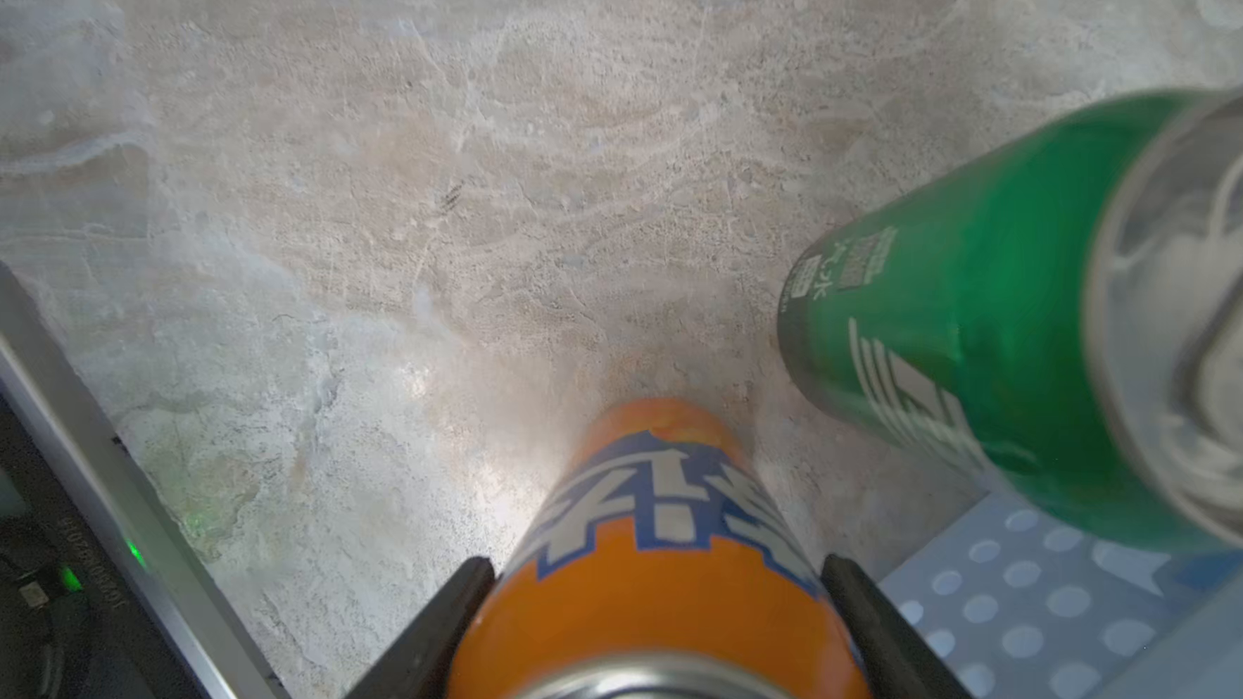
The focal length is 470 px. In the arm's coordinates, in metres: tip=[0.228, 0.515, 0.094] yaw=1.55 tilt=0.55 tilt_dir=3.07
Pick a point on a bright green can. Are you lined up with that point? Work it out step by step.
Bright green can: at (980, 358)
Spot straight below the gripper: (653, 476)
Offset right in the picture ≈ 0.045 m
Offset up in the picture ≈ 0.041 m
Picture right, in the arm's axes = (cos(yaw), sin(yaw)) = (cos(1.55), sin(1.55)) = (0.021, 1.000)
Picture up, in the arm's axes = (-sin(yaw), cos(yaw)) = (-1.000, 0.021)
Move = offset right × picture right + offset up × picture up = 0.045 × (0.021, 1.000) + 0.041 × (-1.000, 0.021) = (-0.040, 0.046) m
New position = tip + move = (0.228, 0.515) + (-0.040, 0.046) = (0.188, 0.561) m
Distance to move = √((-0.040)² + 0.046²) = 0.061 m
Lined up (within 0.02 m)? 0.061 ≥ 0.02, so no
